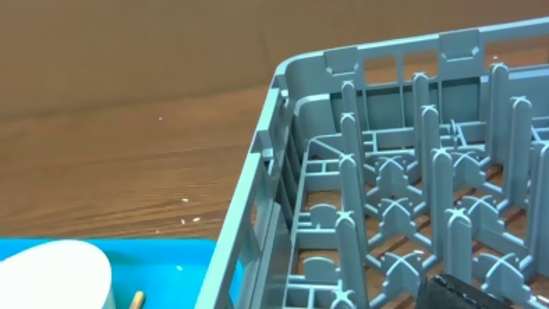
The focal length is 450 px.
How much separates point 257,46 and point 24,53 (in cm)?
38.0

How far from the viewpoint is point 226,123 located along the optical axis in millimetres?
559

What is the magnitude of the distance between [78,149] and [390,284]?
452mm

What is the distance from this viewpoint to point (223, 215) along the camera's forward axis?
409 mm

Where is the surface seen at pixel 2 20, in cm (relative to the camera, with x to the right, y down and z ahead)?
(-42.5, -21.0, 63.9)

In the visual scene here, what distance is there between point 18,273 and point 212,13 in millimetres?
408

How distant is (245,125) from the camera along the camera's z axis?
1.791 feet

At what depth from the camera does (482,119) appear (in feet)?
1.382

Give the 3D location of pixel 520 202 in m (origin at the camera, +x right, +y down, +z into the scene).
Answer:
(0.168, 0.032, 0.342)

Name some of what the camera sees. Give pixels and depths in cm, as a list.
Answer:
- bowl (49, 299): 29.0 cm

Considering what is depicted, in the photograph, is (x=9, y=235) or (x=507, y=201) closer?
(x=507, y=201)

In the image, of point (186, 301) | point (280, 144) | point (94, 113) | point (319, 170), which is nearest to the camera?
point (186, 301)

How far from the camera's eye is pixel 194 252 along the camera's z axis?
35.2 cm

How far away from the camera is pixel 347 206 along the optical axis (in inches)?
11.91

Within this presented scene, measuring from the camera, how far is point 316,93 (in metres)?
0.430

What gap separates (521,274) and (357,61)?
0.210 meters

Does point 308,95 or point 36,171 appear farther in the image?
point 36,171

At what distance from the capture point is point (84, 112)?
27.27 inches
